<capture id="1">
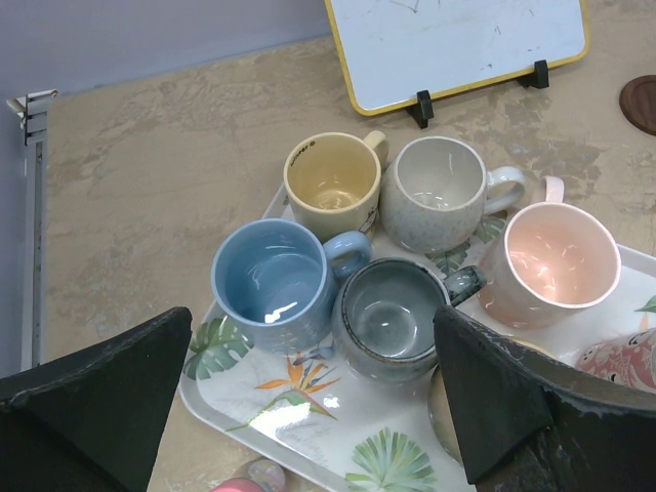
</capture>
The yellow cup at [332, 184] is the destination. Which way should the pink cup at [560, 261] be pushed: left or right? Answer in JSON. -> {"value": "left"}
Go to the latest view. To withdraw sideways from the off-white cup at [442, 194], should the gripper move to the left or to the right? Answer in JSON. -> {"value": "left"}
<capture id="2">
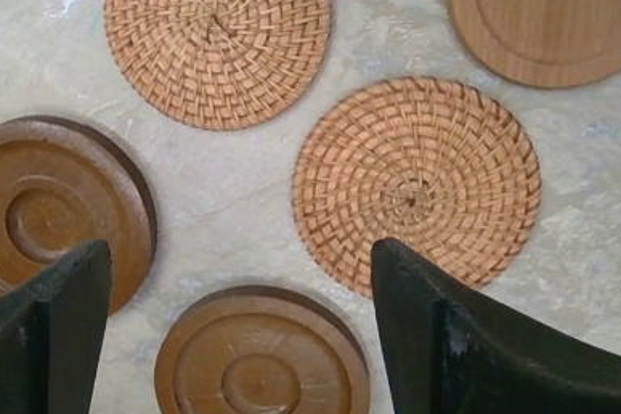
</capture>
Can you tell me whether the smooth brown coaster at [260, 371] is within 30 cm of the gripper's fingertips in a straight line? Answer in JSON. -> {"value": true}
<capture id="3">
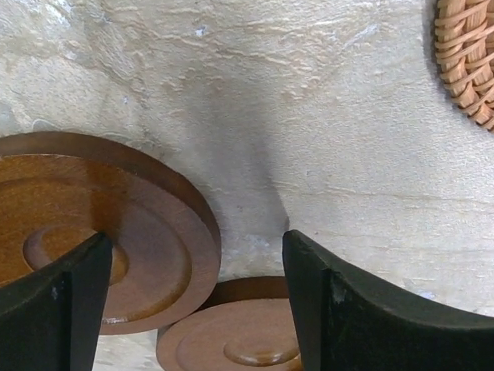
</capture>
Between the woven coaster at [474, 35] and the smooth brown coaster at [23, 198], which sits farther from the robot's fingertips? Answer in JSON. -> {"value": "woven coaster"}
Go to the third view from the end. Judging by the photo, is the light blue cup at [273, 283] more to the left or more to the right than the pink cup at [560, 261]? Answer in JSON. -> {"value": "left"}
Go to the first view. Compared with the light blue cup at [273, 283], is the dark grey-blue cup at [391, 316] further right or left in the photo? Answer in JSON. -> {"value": "right"}
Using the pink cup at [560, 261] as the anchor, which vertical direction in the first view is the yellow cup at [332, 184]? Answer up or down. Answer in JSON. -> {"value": "up"}
